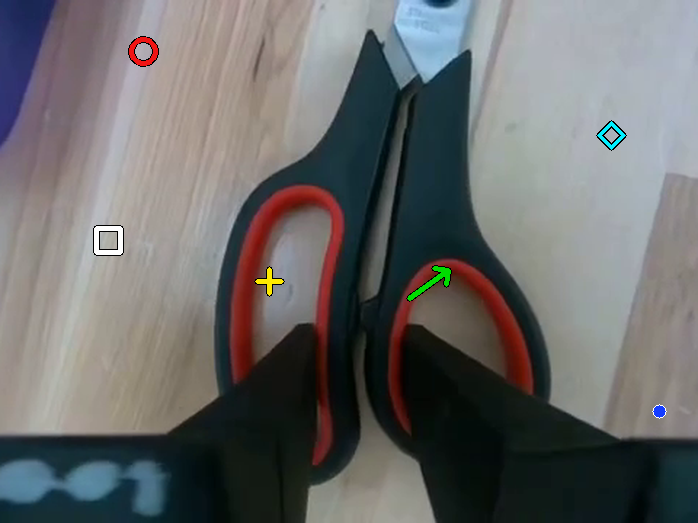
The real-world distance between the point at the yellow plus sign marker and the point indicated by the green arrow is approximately 4.0 cm.
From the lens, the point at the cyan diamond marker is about 10.2 cm away.
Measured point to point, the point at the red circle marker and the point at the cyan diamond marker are 10.7 cm apart.
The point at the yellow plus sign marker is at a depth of 10.7 cm.
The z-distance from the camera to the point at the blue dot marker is 10.1 cm.
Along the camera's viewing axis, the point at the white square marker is 11.0 cm out.
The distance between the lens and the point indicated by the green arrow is 10.1 cm.
